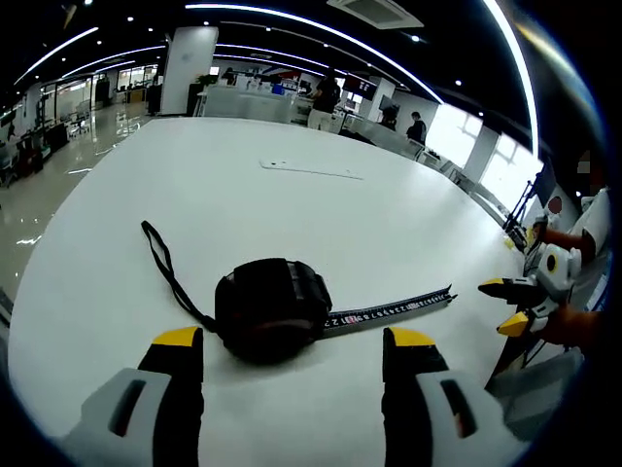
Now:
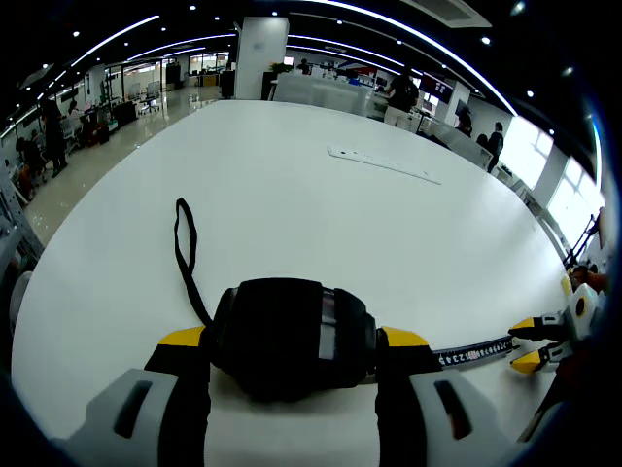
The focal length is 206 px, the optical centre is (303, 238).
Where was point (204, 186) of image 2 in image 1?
[161, 207]
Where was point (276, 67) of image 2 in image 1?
[203, 79]
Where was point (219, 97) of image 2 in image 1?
[145, 113]
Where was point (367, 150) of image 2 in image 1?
[295, 157]
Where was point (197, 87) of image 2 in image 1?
[125, 103]
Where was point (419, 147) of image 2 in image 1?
[344, 147]
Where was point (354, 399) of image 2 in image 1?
[328, 351]
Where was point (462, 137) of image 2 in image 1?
[385, 131]
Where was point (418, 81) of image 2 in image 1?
[342, 81]
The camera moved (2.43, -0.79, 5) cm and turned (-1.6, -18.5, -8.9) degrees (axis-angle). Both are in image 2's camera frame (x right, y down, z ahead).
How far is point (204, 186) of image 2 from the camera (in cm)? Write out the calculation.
Match in image 1: (161, 207)
Lens distortion: too large to triangulate
Depth by eye ≈ 25.3 cm
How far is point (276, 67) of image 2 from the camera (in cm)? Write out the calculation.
Match in image 1: (203, 79)
Lens distortion: too large to triangulate
Depth by eye ≈ 247.5 cm
